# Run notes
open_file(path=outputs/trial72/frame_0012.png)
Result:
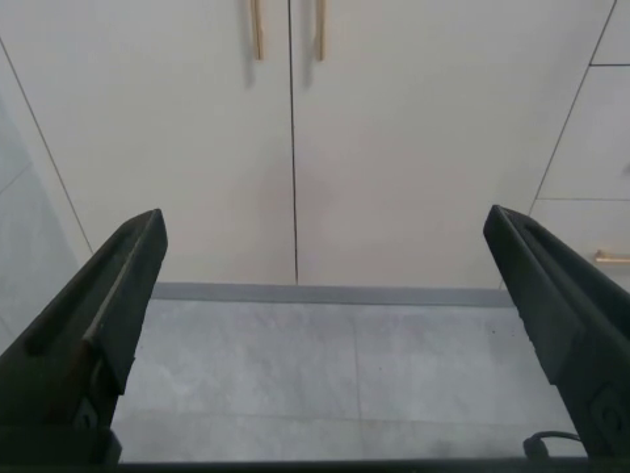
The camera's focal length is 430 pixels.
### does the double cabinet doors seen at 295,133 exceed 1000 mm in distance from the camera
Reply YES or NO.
NO

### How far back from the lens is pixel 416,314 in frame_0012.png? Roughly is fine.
About 974 mm.

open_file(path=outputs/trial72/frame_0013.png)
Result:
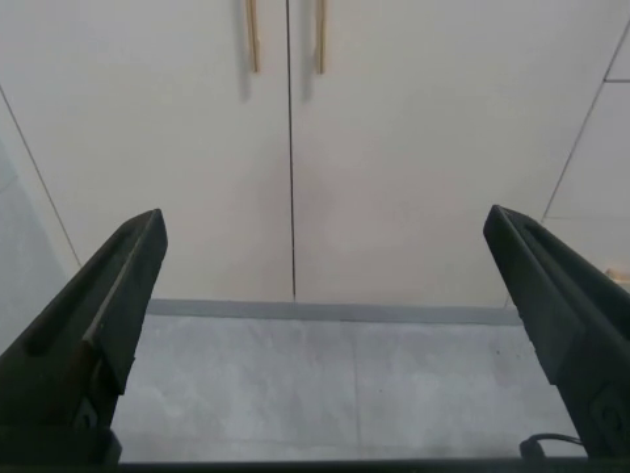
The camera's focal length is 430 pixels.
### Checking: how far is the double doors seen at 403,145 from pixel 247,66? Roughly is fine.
About 250 mm.

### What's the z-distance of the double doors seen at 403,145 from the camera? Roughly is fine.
I'd estimate 639 mm.

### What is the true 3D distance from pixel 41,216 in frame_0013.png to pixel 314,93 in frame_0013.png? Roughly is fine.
I get 523 mm.

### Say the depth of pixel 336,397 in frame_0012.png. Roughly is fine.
Roughly 837 mm.

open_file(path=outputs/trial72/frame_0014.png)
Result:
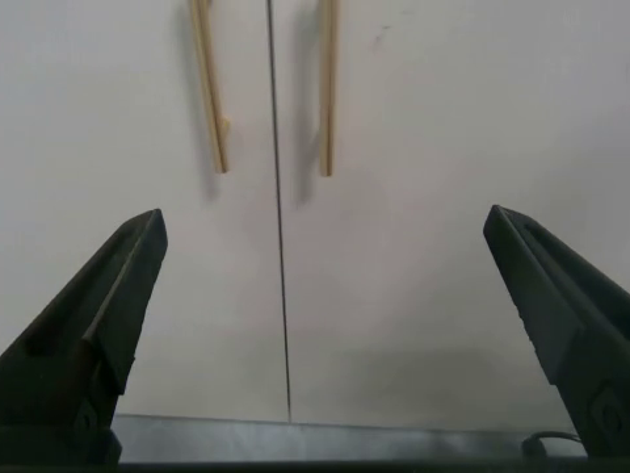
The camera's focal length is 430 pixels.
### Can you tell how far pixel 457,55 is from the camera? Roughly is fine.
That's 275 mm.

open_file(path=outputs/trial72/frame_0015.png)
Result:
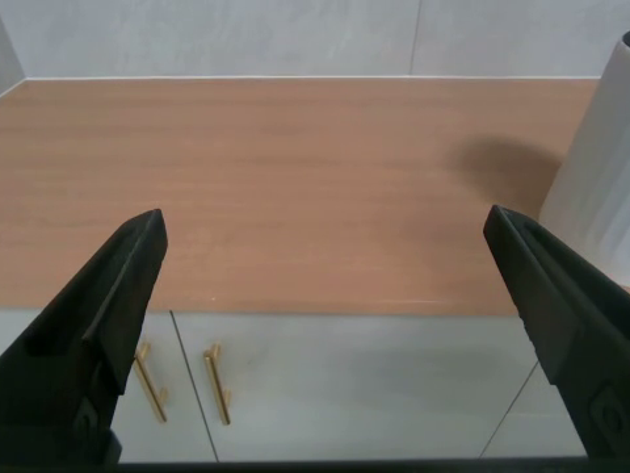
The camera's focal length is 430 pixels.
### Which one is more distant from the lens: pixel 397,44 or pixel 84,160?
Looks like pixel 397,44.

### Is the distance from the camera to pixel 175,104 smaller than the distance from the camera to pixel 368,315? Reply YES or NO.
NO

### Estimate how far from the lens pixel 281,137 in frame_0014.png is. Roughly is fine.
310 mm or so.

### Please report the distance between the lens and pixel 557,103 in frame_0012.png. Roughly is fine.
Approximately 643 mm.

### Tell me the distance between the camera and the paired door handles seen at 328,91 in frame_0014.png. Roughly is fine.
The camera is 279 mm from the paired door handles seen at 328,91 in frame_0014.png.

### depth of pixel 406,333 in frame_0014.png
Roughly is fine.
Pixel 406,333 in frame_0014.png sits about 469 mm away.

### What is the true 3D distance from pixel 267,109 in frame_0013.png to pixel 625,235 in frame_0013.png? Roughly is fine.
approx 653 mm

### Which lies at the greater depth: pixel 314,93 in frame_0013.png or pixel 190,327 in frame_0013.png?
The farther one is pixel 190,327 in frame_0013.png.

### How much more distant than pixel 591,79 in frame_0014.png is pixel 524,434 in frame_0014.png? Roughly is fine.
by 361 mm

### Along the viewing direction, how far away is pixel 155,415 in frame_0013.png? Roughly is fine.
805 mm from the camera.

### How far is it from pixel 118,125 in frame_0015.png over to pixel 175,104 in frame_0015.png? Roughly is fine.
110 mm or so.

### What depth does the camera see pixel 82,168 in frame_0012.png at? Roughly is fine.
Depth: 717 mm.

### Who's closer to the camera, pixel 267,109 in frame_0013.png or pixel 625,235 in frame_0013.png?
Pretty sure it's pixel 267,109 in frame_0013.png.

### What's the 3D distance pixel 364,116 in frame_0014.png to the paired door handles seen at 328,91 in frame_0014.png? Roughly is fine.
They're about 35 mm apart.

